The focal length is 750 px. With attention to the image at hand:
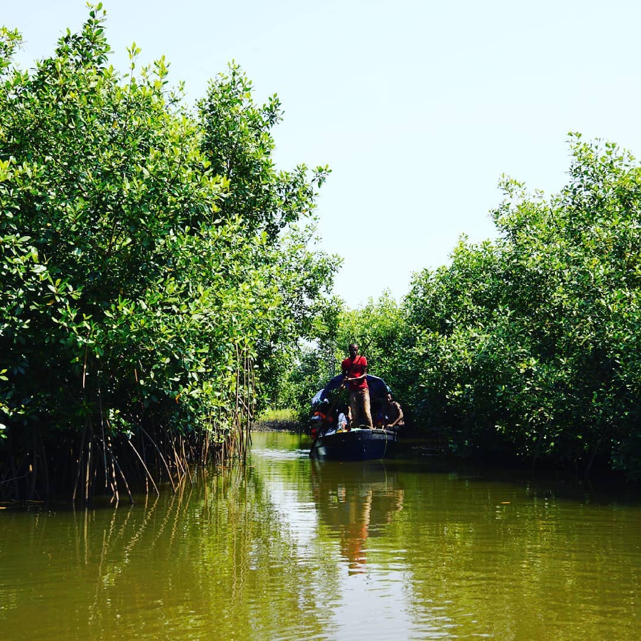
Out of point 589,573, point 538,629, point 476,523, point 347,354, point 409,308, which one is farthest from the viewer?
point 347,354

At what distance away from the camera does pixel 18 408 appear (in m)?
9.62

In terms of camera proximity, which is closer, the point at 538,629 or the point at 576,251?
the point at 538,629

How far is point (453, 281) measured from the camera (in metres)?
22.5

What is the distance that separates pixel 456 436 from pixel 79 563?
15.0m

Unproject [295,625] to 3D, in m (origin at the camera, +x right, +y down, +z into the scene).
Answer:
(-0.17, 2.07, 5.05)

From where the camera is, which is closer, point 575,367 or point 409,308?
point 575,367

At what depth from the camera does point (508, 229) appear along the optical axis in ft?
68.6

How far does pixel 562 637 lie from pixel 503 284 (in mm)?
15779

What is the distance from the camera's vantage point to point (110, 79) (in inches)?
439

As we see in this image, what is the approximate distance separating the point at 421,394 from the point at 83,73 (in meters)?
15.3

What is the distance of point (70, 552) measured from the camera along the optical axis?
7398 mm

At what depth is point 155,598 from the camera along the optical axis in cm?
568

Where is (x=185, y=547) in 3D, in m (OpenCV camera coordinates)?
(-1.39, 2.34, 7.71)

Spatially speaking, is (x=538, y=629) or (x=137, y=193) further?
(x=137, y=193)

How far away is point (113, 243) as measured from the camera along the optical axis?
968cm

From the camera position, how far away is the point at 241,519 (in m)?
9.68

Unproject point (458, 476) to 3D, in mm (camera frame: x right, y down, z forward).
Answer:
(2836, 3214, 15352)

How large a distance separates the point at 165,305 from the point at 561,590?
6463 millimetres

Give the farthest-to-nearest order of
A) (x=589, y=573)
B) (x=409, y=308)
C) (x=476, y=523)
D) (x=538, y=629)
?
(x=409, y=308), (x=476, y=523), (x=589, y=573), (x=538, y=629)

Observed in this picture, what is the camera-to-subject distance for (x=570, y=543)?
7.91 metres

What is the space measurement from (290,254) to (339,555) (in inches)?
569

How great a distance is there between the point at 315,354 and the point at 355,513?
3086 cm
